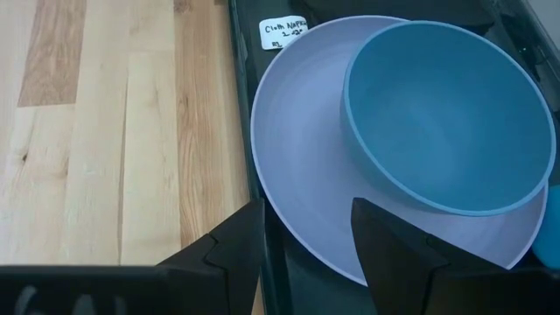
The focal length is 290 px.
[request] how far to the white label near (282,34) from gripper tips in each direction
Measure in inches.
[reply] 0.4 inches to the left, 2.9 inches up and 9.1 inches forward
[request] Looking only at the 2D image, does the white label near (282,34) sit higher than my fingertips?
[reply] yes
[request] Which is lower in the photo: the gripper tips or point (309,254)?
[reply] point (309,254)
